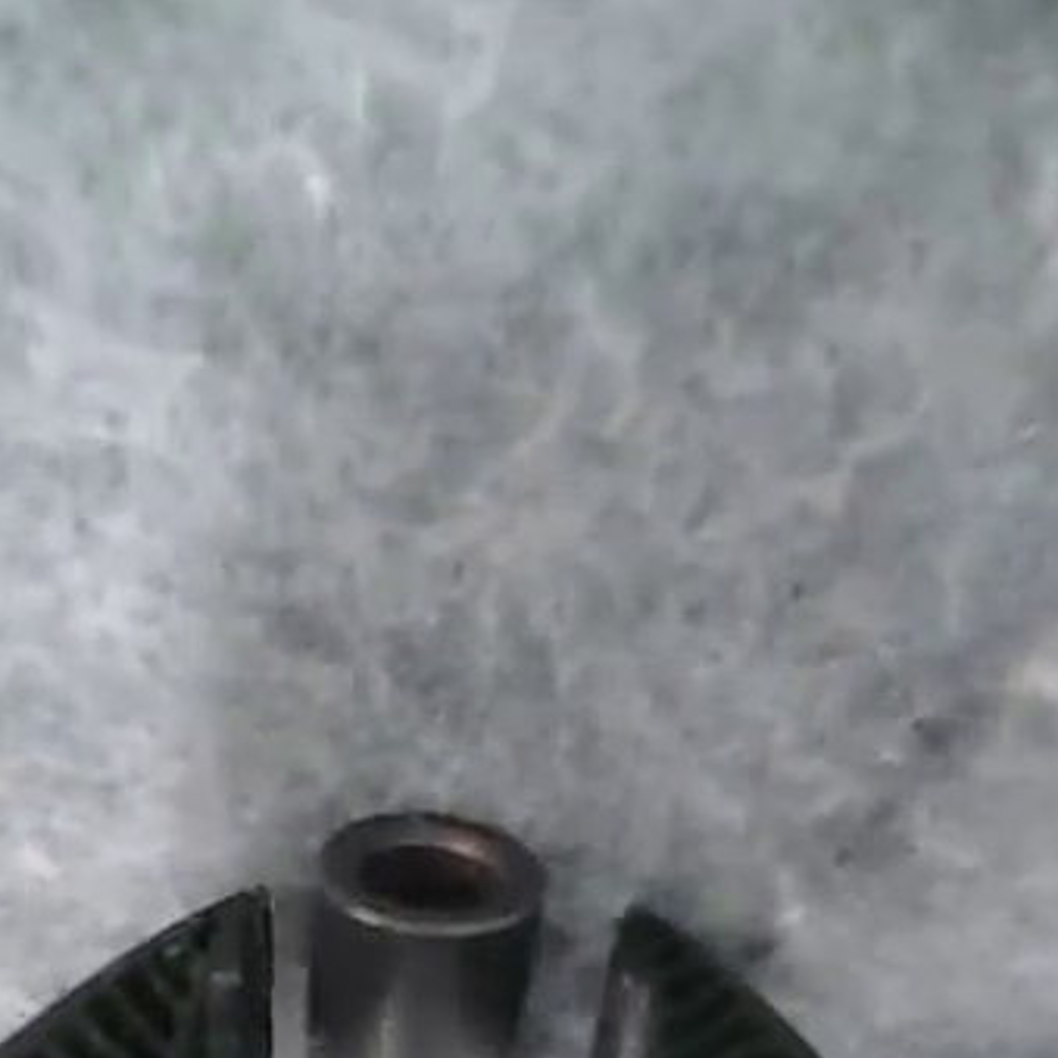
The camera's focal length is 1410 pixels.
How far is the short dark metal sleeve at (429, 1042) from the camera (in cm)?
11.6
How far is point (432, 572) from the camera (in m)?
0.111
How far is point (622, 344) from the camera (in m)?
0.103
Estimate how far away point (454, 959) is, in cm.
10.6
